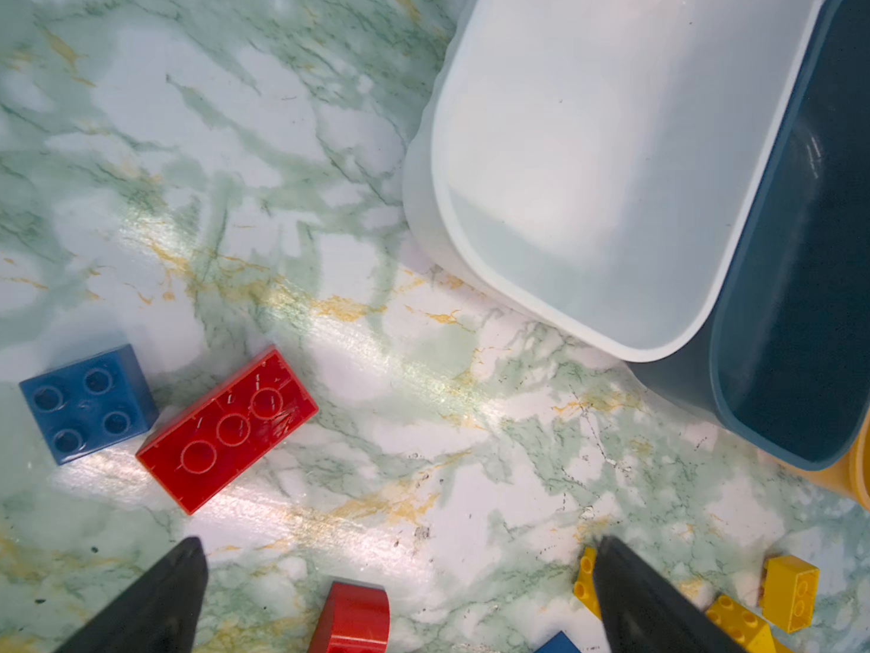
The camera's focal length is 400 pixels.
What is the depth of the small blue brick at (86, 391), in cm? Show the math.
True size ≈ 3.2 cm
Edge pixels: (75, 362), (107, 446)
Size in pixels = √((107 − 75)² + (446 − 362)²) = 90 px
Distance from the camera = focal length × true size ÷ size in pixels = 400 × 3.2 ÷ 90 = 14.2 cm
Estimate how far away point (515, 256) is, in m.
0.226
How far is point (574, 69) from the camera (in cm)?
22.6
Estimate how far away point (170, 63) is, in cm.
16.4
